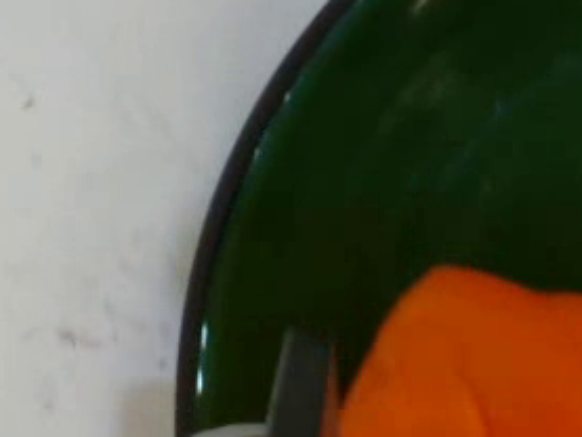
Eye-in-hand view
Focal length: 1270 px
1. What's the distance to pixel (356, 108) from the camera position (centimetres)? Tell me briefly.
24.4 centimetres or so.
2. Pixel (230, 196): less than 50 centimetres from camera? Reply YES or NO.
YES.
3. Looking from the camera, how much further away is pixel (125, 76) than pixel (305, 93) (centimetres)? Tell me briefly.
Looks like 4.2 centimetres.
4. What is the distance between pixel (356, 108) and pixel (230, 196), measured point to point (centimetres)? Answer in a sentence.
They're about 3.0 centimetres apart.
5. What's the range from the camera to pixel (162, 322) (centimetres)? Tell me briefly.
27.2 centimetres, roughly.
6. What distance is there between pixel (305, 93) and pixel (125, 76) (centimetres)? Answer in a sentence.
The distance is about 5.8 centimetres.
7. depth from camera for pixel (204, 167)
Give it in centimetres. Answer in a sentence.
Pixel (204, 167) sits about 27.4 centimetres away.
